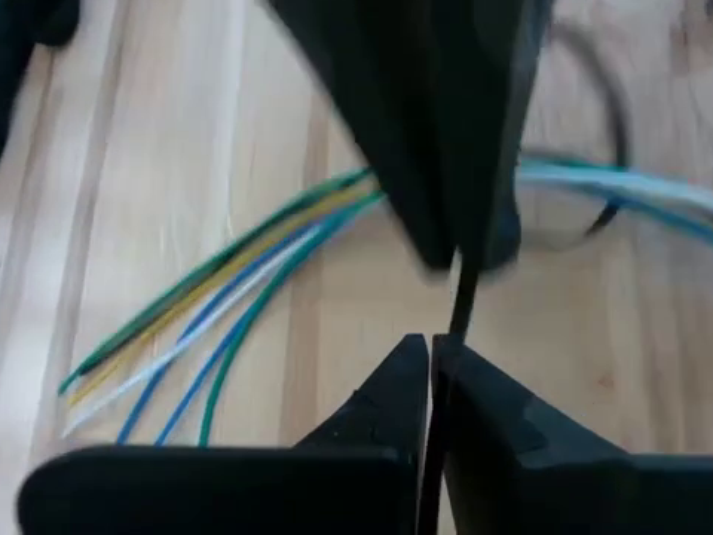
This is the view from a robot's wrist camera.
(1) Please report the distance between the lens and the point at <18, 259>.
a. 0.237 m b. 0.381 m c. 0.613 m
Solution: a
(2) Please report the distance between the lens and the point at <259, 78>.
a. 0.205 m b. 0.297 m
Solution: a
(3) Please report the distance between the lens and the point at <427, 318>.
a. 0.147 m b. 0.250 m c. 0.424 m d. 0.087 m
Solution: a
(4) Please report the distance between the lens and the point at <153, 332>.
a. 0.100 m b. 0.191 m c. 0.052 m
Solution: b
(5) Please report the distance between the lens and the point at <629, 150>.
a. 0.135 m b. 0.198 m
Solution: a
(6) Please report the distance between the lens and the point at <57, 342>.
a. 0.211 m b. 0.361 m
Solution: a
